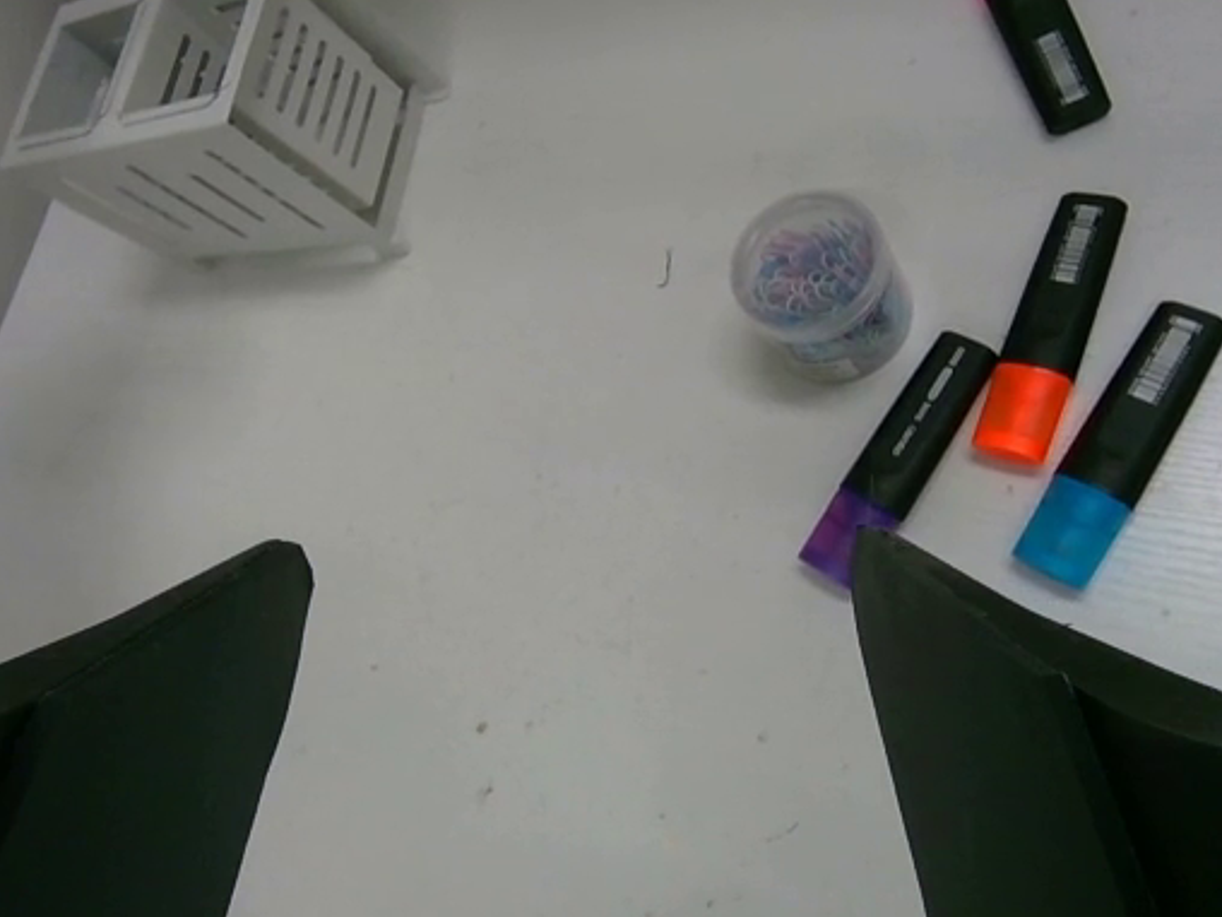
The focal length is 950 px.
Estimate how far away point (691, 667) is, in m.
0.381
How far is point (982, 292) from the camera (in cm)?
37.0
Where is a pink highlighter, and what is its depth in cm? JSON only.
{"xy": [1035, 18], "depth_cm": 37.7}
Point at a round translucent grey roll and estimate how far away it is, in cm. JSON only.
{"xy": [819, 282], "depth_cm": 35.2}
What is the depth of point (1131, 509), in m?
0.315
